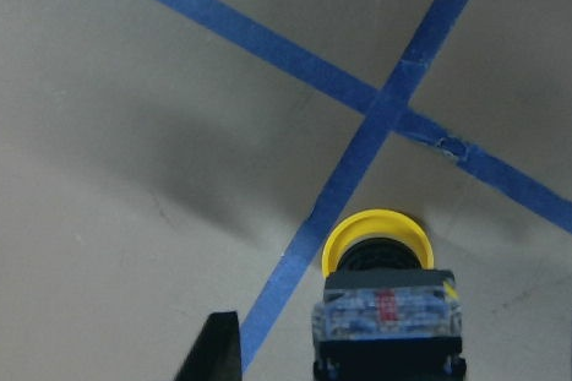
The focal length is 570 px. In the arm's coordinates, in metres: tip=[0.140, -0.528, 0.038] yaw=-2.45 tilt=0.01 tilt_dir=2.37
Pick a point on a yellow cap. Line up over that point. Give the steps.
Yellow cap: pixel (368, 224)
Where the gripper would land: (402, 323)
Offset right in the picture ≈ -0.009 m
Offset up in the picture ≈ 0.016 m
Picture right, in the arm's axes = (cos(yaw), sin(yaw)) = (cos(-2.45), sin(-2.45)) = (-0.770, -0.638)
Picture up, in the arm's axes = (-sin(yaw), cos(yaw)) = (0.638, -0.770)
Move = offset right × picture right + offset up × picture up = -0.009 × (-0.770, -0.638) + 0.016 × (0.638, -0.770) = (0.017, -0.007) m
New position = tip + move = (0.140, -0.528) + (0.017, -0.007) = (0.157, -0.535) m
Length of the move = √(0.017² + (-0.007)²) = 0.018 m
Lined up before moving (within 0.02 m)? 0.018 < 0.02, so yes
